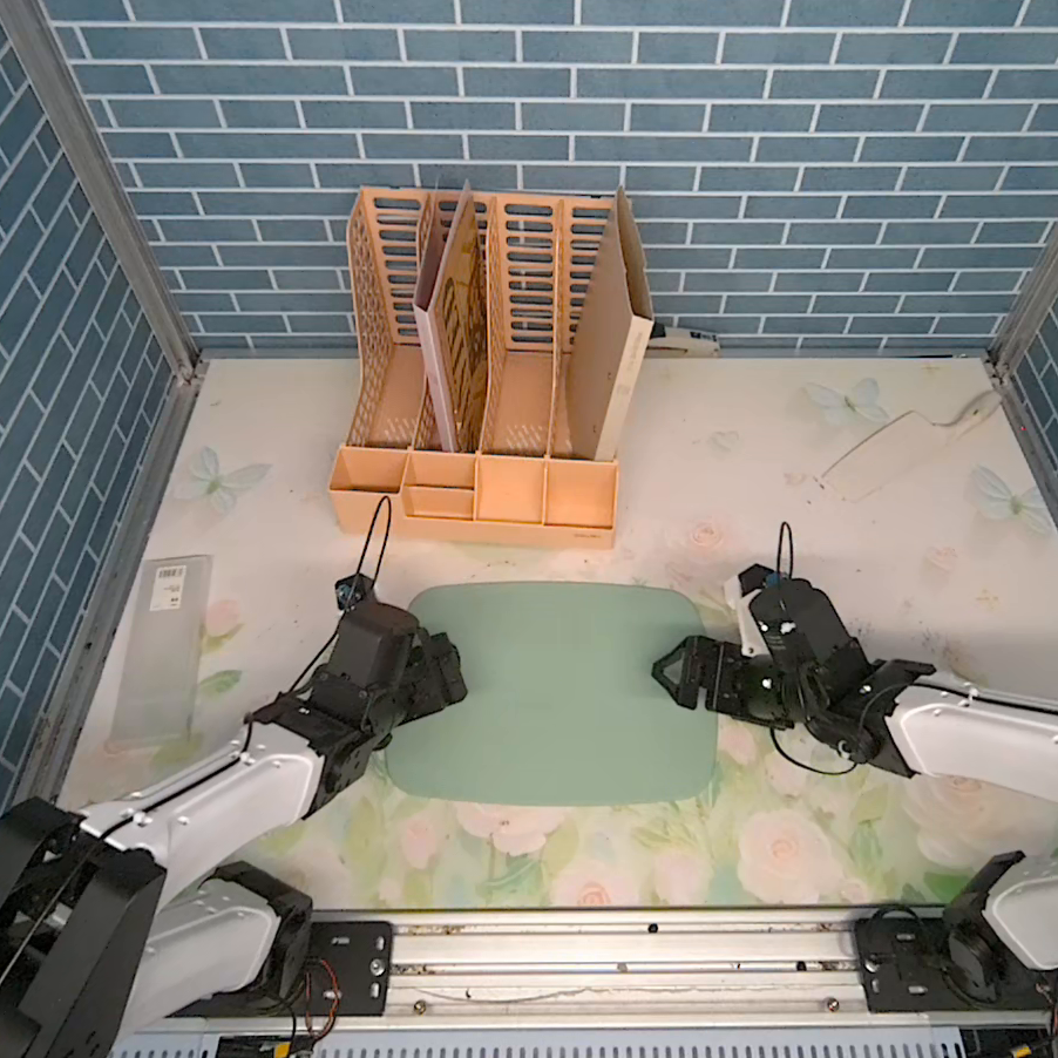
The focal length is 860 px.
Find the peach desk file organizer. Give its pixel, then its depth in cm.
(488, 373), 106.1 cm
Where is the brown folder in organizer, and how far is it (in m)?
(454, 366), 0.956 m
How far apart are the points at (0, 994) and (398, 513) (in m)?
0.62
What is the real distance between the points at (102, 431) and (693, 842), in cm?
83.1
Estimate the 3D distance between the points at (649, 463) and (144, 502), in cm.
65.6
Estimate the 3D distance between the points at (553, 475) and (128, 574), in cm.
52.2
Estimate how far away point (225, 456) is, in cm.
112.2
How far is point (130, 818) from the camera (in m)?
0.48
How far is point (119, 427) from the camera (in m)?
1.11
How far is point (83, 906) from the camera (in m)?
0.43
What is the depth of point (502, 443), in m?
1.13
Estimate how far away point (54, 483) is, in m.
0.96
